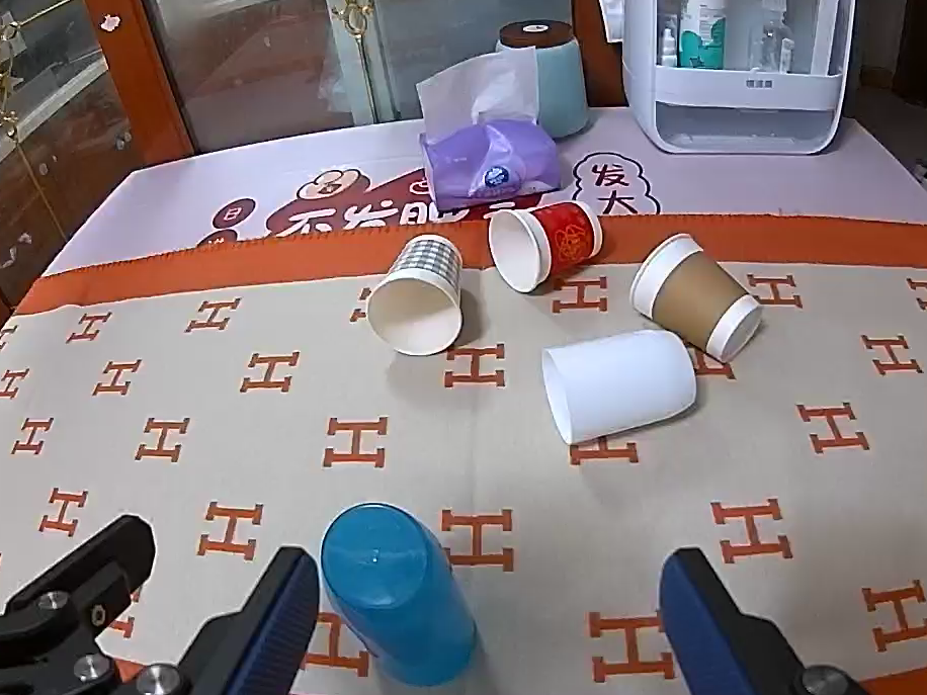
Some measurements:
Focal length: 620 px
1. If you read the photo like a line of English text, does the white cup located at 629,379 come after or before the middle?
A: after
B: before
A
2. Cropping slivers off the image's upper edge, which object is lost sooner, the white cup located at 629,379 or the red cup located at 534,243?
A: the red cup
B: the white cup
A
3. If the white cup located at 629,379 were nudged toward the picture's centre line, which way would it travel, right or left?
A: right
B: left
B
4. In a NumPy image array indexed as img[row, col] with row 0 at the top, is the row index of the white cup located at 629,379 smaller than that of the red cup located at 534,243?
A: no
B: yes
A
